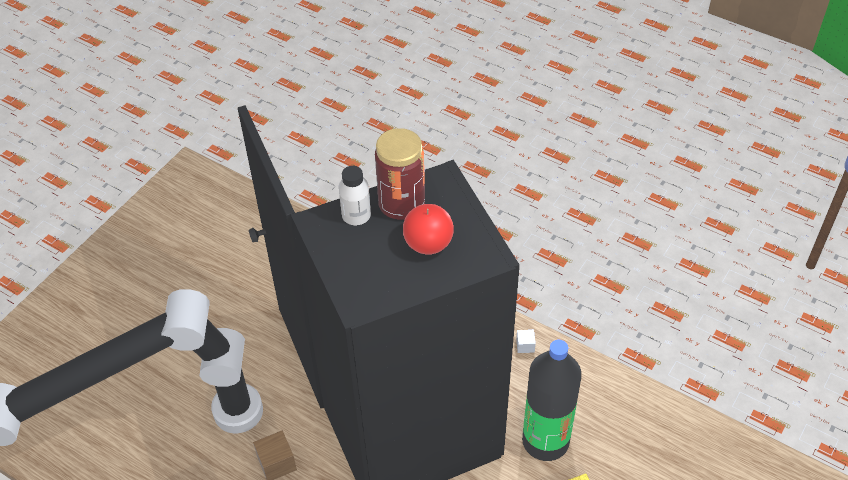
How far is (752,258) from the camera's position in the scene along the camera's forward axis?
11.053ft

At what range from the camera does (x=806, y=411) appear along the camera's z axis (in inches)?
119.44

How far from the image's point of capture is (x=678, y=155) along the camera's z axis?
3.643 metres

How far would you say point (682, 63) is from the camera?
154.37 inches

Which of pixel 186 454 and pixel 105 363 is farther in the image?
pixel 186 454

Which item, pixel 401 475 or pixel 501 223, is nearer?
pixel 401 475

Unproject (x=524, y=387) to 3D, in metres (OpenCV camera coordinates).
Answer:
(0.193, 0.283, 2.110)

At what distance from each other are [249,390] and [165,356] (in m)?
0.210

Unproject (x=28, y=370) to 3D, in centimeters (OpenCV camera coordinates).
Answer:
(-77.3, 25.5, 215.4)

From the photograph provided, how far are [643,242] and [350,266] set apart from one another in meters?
1.998

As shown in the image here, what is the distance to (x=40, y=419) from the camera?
2085 mm

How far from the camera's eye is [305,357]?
2043 mm

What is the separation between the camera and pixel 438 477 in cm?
196.8

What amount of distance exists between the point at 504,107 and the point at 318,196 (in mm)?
735

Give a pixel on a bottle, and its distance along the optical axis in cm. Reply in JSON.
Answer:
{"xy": [551, 402], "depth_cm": 185.0}

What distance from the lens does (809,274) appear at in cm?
332.7

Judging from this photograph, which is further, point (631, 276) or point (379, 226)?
point (631, 276)

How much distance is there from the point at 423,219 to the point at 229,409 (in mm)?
687
